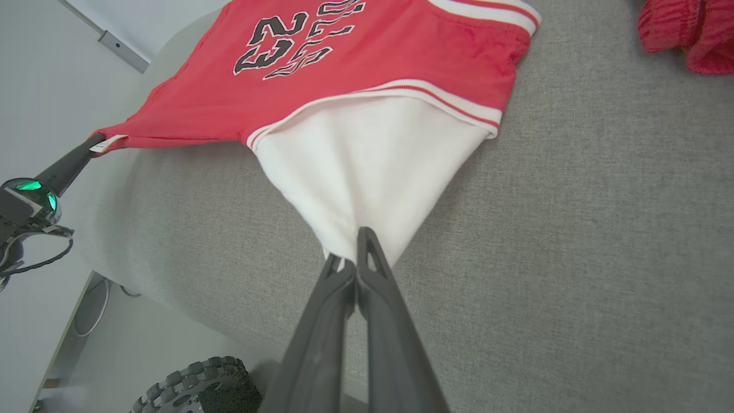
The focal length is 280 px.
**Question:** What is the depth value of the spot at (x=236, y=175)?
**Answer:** Around 24.9 cm.

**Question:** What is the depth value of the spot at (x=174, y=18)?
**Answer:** Around 73.4 cm.

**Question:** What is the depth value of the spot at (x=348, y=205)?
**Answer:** Around 12.3 cm.

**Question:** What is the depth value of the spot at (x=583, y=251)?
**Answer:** Around 12.7 cm.

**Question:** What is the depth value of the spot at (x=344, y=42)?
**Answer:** Around 22.4 cm.

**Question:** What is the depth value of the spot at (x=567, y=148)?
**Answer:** Around 14.3 cm.

